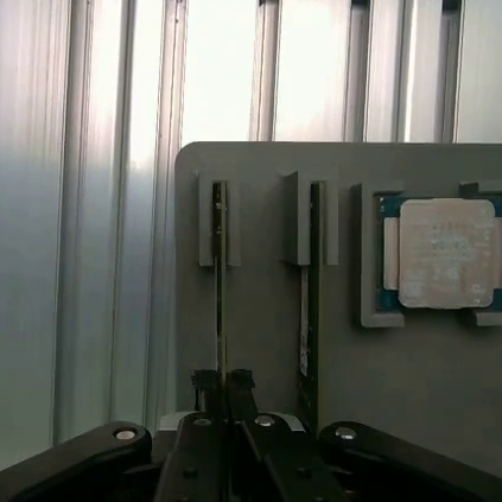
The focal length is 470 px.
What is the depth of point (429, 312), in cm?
19.5
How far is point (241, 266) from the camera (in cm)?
19.2
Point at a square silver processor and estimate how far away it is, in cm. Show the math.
Location: (444, 242)
Endpoints: (444, 198), (444, 309)
Apparent size = 309 - 198 = 111 px
Actual size ≈ 4.3 cm
Depth = focal length × actual size / apparent size = 470 × 4.3 / 111 = 18.2 cm
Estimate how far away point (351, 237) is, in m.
0.192
